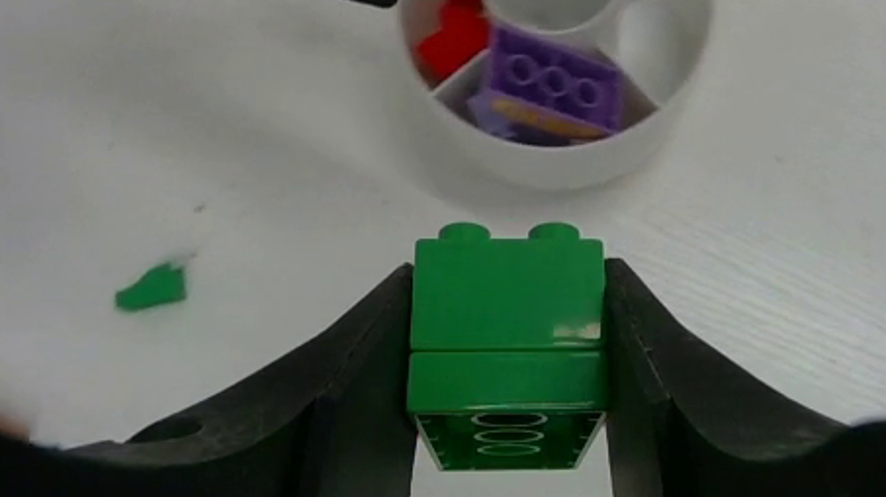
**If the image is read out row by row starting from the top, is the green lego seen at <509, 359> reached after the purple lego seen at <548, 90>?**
yes

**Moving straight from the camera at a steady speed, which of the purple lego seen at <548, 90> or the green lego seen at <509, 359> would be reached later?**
the purple lego

